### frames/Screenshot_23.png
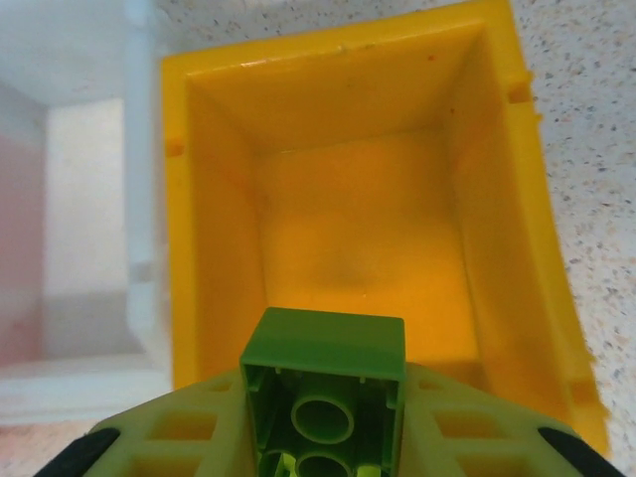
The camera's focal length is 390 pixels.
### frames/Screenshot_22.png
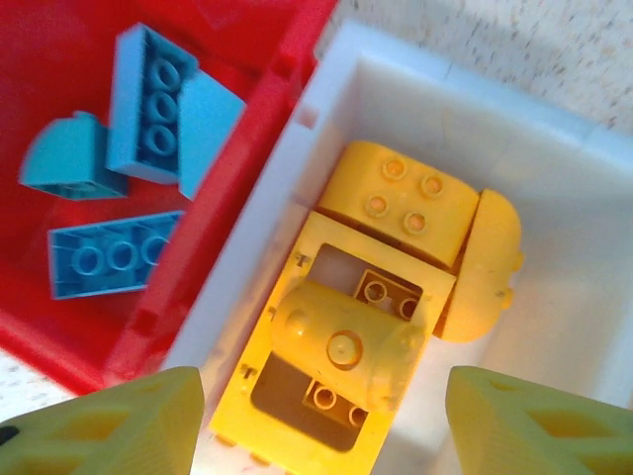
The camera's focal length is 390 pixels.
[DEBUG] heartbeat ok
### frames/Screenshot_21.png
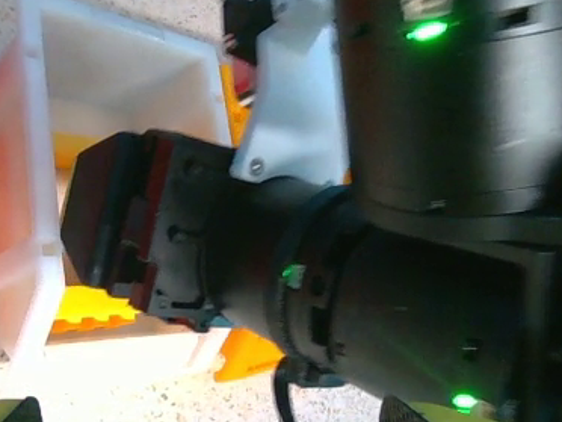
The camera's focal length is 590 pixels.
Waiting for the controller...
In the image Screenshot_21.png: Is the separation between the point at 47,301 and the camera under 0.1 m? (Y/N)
N
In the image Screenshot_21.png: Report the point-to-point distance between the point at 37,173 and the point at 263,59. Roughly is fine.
The real-world distance between the point at 37,173 and the point at 263,59 is approximately 0.11 m.
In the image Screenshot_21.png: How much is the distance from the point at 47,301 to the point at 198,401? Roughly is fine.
The segment joining the point at 47,301 and the point at 198,401 has a length of 0.16 m.
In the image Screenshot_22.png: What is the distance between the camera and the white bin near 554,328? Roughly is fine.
Seen from the camera, the white bin near 554,328 lies at a depth of 0.13 m.
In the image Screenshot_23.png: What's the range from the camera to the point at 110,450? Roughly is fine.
The depth of the point at 110,450 is 0.06 m.
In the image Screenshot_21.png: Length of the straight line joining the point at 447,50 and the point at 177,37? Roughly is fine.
Between the point at 447,50 and the point at 177,37, the distance is 0.23 m.
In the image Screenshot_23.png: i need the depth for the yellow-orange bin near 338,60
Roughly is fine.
The camera is separated from the yellow-orange bin near 338,60 by 0.13 m.
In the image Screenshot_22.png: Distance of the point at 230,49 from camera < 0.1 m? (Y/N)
N
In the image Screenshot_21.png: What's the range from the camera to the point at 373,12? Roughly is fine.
The picture puts the point at 373,12 at a depth of 0.12 m.
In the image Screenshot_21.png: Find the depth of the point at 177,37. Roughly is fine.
Looking through the camera, the point at 177,37 is about 0.32 m away.
